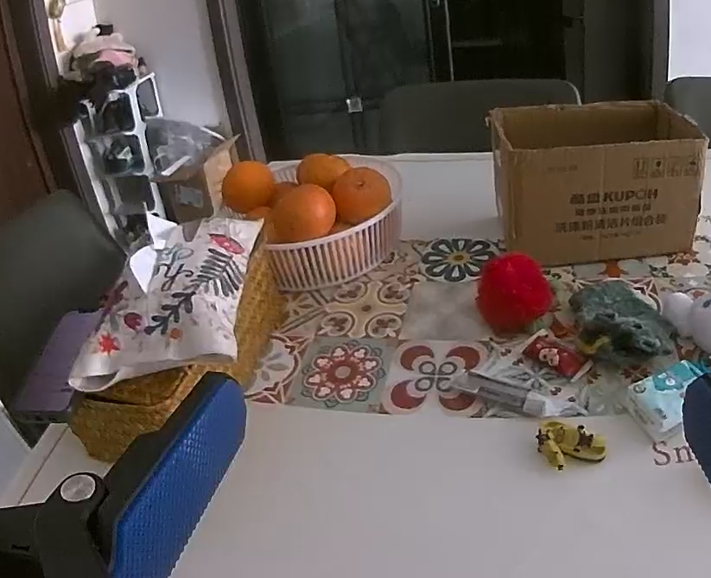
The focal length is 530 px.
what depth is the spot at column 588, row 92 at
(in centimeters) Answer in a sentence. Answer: The range from the camera to the spot at column 588, row 92 is 171.6 cm.
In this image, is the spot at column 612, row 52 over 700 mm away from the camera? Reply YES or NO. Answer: YES
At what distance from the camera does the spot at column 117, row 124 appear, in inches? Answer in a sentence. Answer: The spot at column 117, row 124 sits 71.4 in from the camera.
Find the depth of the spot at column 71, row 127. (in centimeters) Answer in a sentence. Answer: The spot at column 71, row 127 appears at a camera distance of 179.2 cm.
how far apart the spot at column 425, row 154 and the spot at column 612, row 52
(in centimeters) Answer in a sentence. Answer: The 3D distance between the spot at column 425, row 154 and the spot at column 612, row 52 comes to 118.5 cm.
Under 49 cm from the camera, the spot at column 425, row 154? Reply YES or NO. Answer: NO
